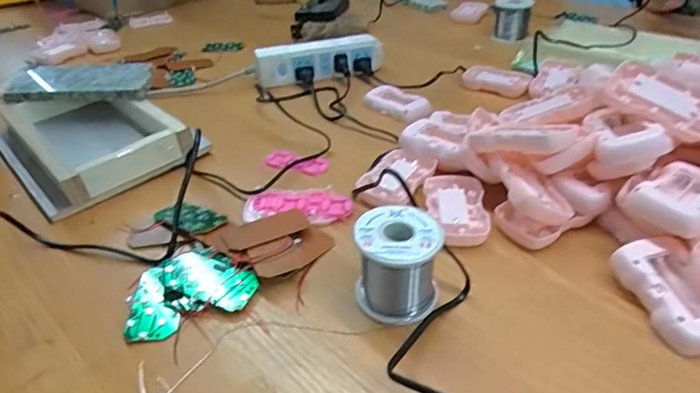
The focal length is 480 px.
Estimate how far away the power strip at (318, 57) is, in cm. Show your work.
Opposite edges: (255, 69), (383, 51)
Physical span ≈ 19.0 cm
Span in pixels = √((383 − 255)² + (69 − 51)²) = 129 px
Distance = focal length × physical span / span in pixels = 480 × 19.0 / 129 = 70.7 cm
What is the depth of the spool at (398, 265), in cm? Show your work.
Opposite edges: (398, 205), (398, 325)
Physical span ≈ 8.8 cm
Span in pixels = 325 − 205 = 120 px
Distance = focal length × physical span / span in pixels = 480 × 8.8 / 120 = 35.2 cm
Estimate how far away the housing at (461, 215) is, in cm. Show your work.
Opposite edges: (457, 175), (457, 247)
Physical span ≈ 6.6 cm
Span in pixels = 247 − 175 = 72 px
Distance = focal length × physical span / span in pixels = 480 × 6.6 / 72 = 44.0 cm
